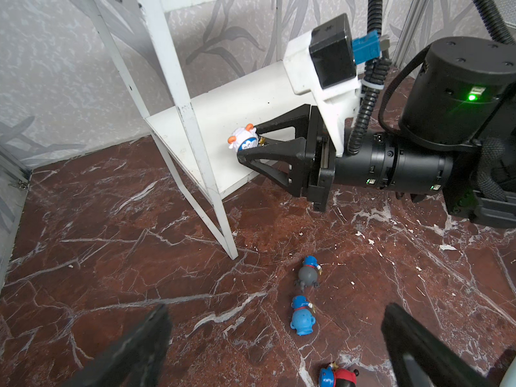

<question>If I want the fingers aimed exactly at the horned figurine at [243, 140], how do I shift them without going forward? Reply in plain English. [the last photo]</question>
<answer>1.3 inches left and 1.2 inches up.</answer>
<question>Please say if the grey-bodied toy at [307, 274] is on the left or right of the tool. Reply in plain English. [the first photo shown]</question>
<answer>Right!</answer>
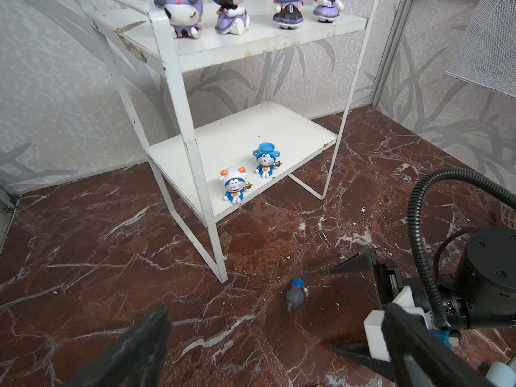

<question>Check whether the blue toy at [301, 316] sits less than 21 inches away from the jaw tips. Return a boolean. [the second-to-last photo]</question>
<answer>True</answer>
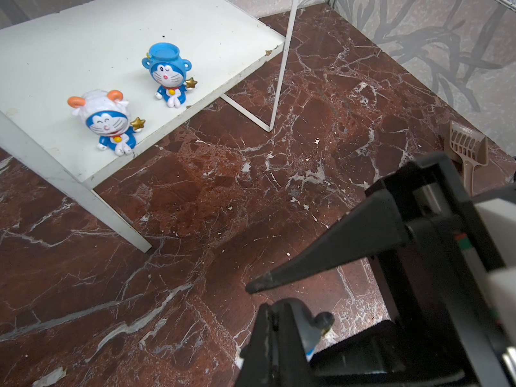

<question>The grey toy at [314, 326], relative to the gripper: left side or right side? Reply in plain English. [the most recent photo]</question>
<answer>Confirmed: right.</answer>
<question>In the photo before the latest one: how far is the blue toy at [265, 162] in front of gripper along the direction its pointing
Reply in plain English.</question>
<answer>Approximately 9.3 inches.</answer>
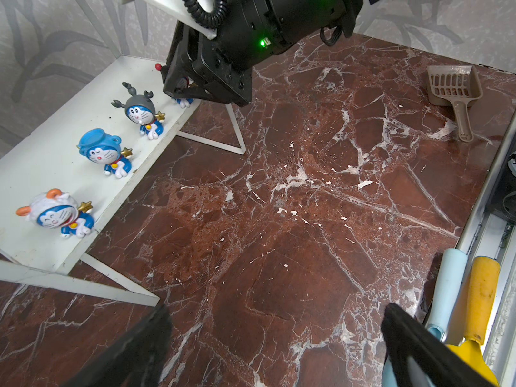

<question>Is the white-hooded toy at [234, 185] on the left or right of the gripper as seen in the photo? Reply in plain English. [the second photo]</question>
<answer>I'd say left.</answer>
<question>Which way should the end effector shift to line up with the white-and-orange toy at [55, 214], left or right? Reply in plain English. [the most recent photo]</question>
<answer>For the white-and-orange toy at [55, 214], it's left.</answer>
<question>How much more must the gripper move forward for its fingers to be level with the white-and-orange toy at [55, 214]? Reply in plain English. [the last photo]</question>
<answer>3.7 inches from the fingertips.</answer>
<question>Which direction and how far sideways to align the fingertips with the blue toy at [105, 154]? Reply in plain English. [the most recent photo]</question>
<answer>About 6.4 inches left, I think.</answer>
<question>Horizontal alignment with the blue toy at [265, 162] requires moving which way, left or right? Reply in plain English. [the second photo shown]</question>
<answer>Left, I think.</answer>
